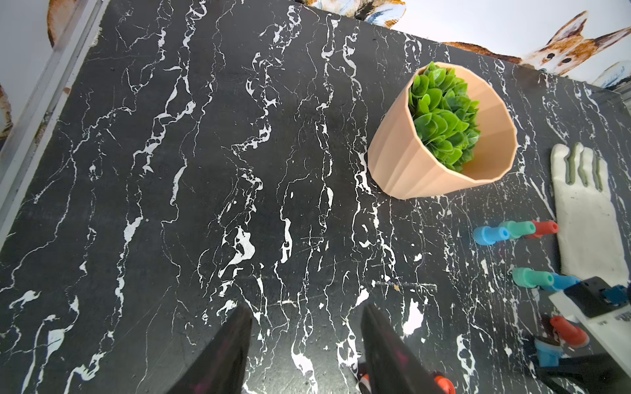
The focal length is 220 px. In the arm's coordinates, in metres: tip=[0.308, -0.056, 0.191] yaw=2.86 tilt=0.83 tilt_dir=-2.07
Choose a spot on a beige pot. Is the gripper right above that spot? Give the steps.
Beige pot: at (408, 173)
Spot straight below the gripper: (274, 289)
Offset right in the picture ≈ 0.135 m
Offset up in the picture ≈ 0.114 m
Picture right, in the arm's axes = (cos(yaw), sin(yaw)) = (cos(2.86), sin(2.86)) = (-0.961, 0.278)
Picture up, in the arm's axes = (-sin(yaw), cos(yaw)) = (-0.278, -0.961)
Move = offset right × picture right + offset up × picture up = 0.135 × (-0.961, 0.278) + 0.114 × (-0.278, -0.961) = (-0.161, -0.072) m
New position = tip + move = (0.308, -0.056) + (-0.161, -0.072) = (0.147, -0.128) m
Length of the move = √((-0.161)² + (-0.072)²) = 0.176 m
Lined up (within 0.02 m)? 0.176 ≥ 0.02, so no
